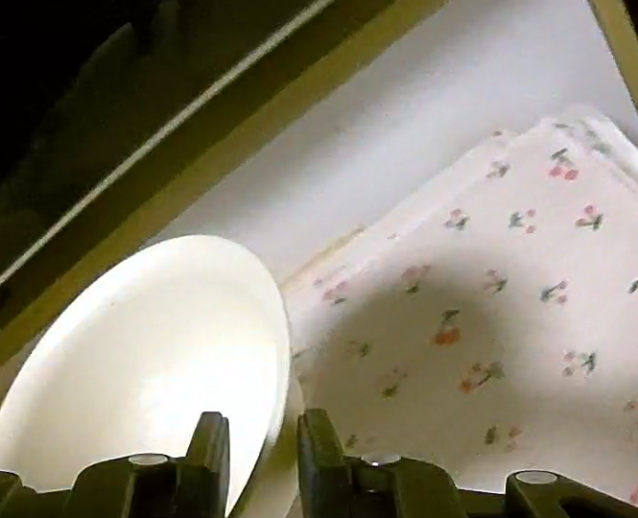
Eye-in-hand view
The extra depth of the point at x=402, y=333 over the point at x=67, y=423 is 11 centimeters.
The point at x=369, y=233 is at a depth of 35 centimeters.
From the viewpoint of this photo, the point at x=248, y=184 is 35 centimeters away.
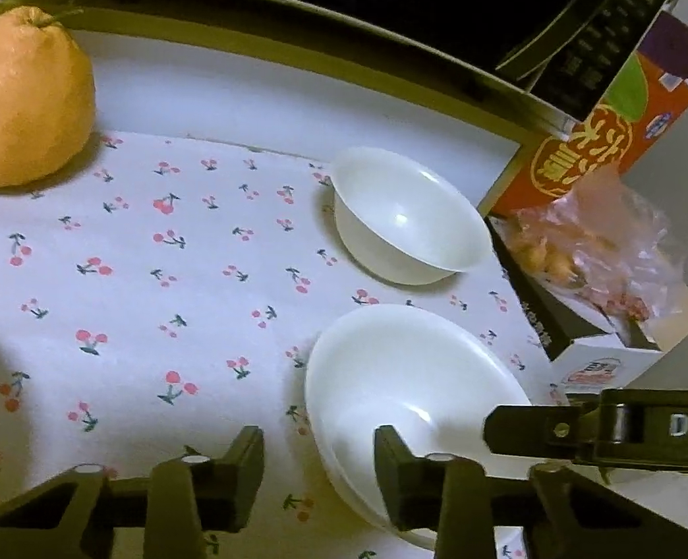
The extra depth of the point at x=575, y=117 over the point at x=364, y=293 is 7 centimeters.
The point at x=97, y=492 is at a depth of 7 centimeters.
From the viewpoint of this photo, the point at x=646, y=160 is 57 centimeters away.
